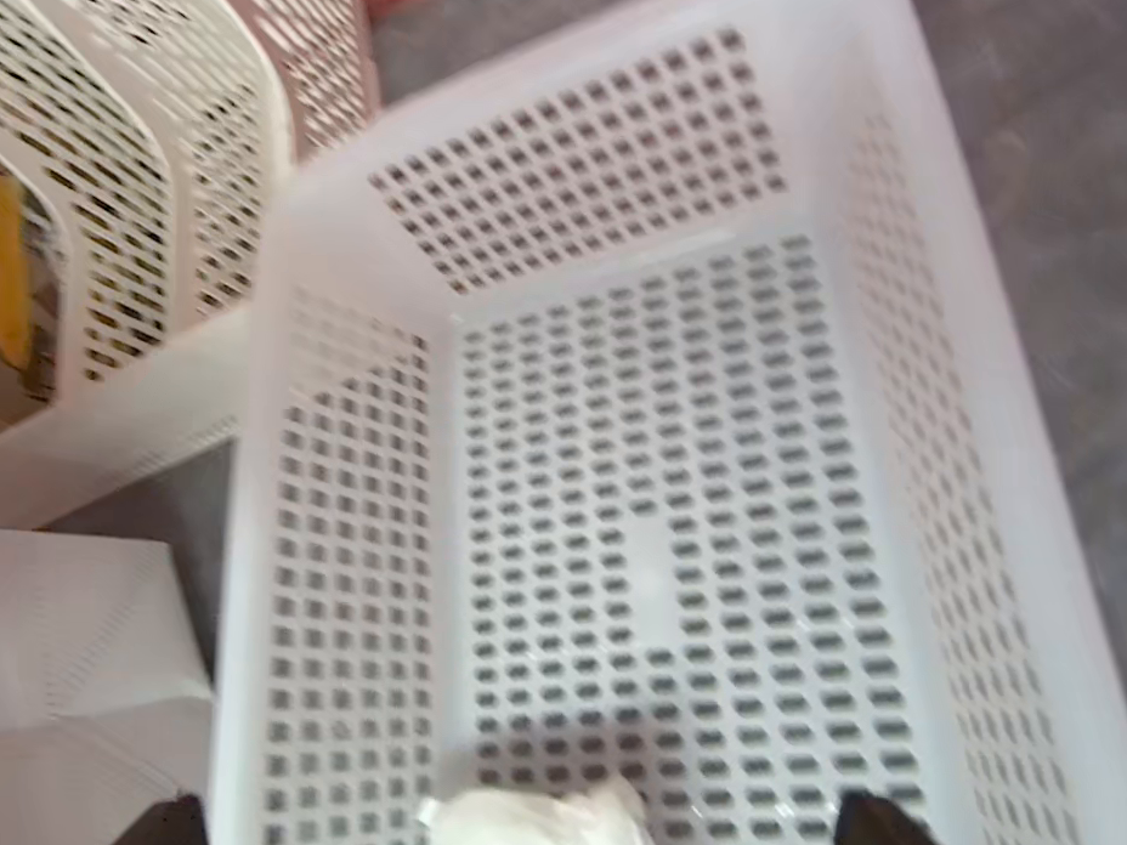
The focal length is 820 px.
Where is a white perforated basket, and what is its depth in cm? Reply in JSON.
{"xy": [647, 503], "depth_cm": 34.7}
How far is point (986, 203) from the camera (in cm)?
32.3
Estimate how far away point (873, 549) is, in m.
0.298
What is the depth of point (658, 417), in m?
0.354
